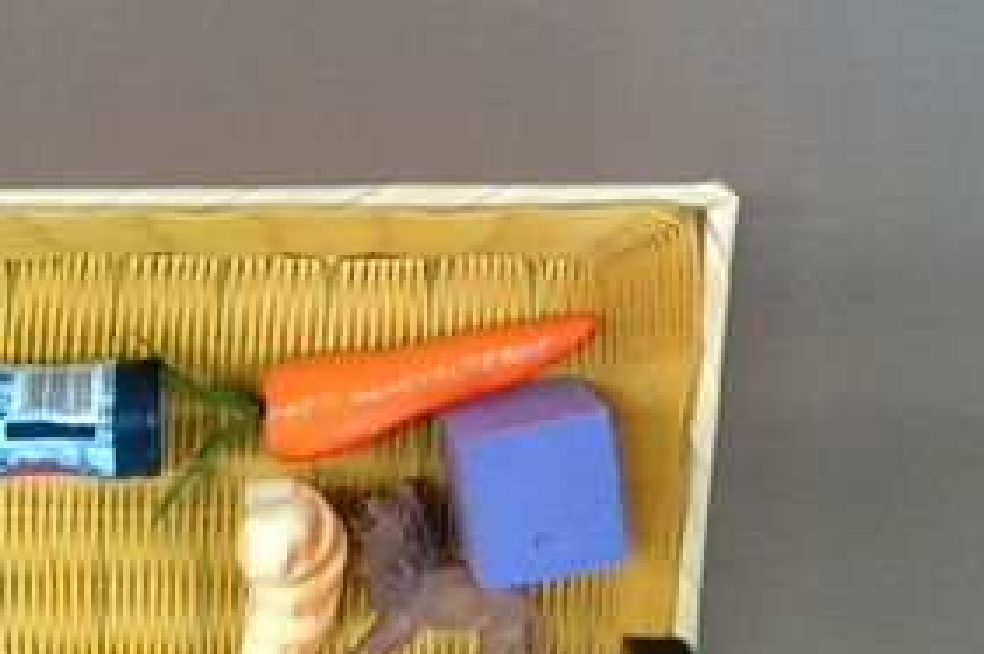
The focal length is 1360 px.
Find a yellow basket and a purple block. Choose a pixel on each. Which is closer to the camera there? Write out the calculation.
Yellow basket: pixel (29, 641), depth: about 57.9 cm
Purple block: pixel (530, 449), depth: about 51.4 cm
Comparison: 51.4 < 57.9
Closer to the camera: purple block
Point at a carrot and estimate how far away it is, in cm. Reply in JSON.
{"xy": [320, 403], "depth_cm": 53.6}
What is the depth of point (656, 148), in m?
0.562
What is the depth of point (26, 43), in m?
0.545
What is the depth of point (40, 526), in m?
0.572
